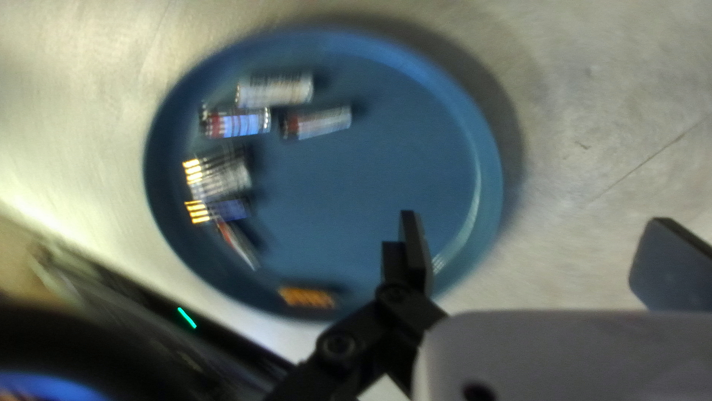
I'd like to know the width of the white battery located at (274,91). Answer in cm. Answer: 1.8 centimeters
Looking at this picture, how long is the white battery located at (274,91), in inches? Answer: 1.9 inches
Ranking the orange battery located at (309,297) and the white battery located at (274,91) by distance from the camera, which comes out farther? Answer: The orange battery
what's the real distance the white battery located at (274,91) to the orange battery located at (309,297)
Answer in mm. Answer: 179 millimeters
